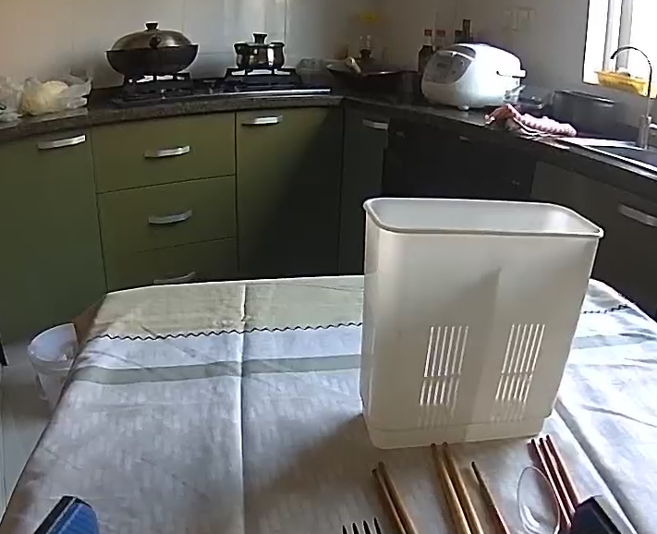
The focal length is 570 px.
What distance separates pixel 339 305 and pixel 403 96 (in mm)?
1517

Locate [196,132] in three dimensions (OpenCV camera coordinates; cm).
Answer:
(-41.9, -43.7, 175.9)

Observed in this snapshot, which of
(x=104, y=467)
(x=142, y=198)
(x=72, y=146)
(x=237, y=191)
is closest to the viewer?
(x=104, y=467)

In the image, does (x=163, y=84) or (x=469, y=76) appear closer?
(x=469, y=76)

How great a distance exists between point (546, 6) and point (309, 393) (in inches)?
72.39

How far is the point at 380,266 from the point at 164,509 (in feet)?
0.634

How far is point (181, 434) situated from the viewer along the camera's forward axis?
1.240 feet

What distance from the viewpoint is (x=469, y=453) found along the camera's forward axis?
1.203ft

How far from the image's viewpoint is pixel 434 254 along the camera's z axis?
312 millimetres

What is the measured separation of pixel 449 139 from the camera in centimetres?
150.5

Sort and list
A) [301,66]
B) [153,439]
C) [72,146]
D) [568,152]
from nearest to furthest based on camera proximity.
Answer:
[153,439] → [568,152] → [72,146] → [301,66]

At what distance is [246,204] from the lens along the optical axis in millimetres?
1937

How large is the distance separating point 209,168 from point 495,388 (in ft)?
5.254

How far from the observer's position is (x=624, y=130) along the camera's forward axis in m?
1.527

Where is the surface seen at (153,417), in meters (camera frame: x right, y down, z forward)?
(-0.129, 0.108, 0.395)

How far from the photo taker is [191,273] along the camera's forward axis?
1.936 meters

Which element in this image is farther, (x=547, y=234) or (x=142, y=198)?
(x=142, y=198)

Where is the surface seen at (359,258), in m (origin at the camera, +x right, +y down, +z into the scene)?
(0.113, -0.033, 2.064)

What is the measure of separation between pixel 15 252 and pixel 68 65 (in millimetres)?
804

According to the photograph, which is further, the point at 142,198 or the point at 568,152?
the point at 142,198

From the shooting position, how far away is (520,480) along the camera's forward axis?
341mm

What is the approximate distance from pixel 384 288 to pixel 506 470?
0.153 meters

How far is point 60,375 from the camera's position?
55.60 inches
